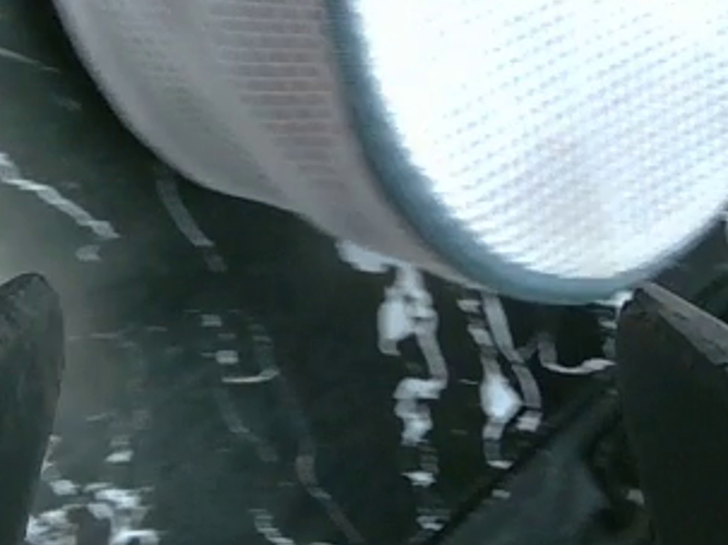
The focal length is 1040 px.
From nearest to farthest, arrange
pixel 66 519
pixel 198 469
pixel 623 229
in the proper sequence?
pixel 623 229, pixel 66 519, pixel 198 469

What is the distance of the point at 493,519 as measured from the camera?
1.362ft

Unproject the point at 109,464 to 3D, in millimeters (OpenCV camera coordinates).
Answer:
(-75, 56, 311)

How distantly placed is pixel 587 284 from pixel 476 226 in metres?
0.040

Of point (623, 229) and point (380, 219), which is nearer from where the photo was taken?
point (380, 219)

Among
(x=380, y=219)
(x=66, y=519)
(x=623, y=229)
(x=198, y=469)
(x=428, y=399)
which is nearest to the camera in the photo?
(x=380, y=219)

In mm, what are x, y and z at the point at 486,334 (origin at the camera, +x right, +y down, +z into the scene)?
(47, 23, 402)

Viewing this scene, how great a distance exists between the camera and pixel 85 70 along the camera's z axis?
0.961 feet

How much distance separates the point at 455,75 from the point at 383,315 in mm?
174

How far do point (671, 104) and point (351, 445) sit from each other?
6.82 inches

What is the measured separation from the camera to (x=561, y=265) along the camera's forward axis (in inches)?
9.11

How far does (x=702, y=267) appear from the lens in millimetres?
483

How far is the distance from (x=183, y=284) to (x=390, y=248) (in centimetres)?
11.0

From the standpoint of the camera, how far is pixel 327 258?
1.154 feet

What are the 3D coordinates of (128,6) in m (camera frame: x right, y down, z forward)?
(-0.057, -0.064, 0.245)

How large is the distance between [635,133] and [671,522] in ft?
0.435

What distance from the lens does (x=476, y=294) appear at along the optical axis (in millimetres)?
396

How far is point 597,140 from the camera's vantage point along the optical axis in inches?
9.27

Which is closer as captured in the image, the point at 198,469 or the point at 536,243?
the point at 536,243

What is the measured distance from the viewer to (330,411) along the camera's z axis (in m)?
0.359

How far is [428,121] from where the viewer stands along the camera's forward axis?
200 mm

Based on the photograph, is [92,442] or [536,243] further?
[92,442]

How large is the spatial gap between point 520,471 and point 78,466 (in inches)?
7.35
